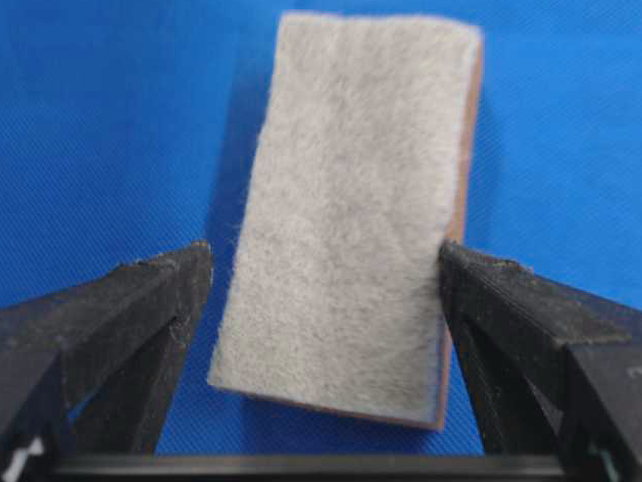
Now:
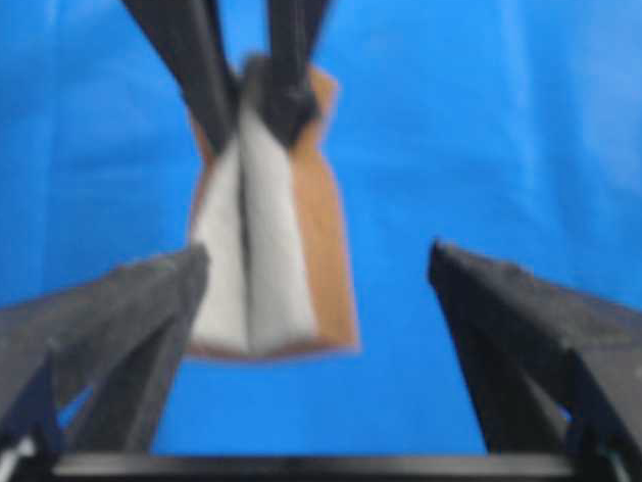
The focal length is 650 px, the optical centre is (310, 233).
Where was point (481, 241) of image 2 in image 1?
out of view
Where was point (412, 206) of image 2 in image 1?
out of view
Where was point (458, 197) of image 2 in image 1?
out of view
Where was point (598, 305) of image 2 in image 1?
on the gripper
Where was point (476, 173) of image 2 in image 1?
out of view
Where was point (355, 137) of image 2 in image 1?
out of view
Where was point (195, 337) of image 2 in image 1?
moved
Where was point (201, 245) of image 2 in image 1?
moved
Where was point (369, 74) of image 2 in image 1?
out of view
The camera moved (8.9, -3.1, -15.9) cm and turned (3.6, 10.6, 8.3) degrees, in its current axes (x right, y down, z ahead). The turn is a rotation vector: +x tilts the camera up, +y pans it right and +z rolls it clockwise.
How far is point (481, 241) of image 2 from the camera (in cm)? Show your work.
Same point in image 1: out of view, so can't triangulate
Depth ≈ 32.9 cm
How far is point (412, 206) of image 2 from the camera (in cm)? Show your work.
Same point in image 1: out of view, so can't triangulate
Depth ≈ 34.0 cm
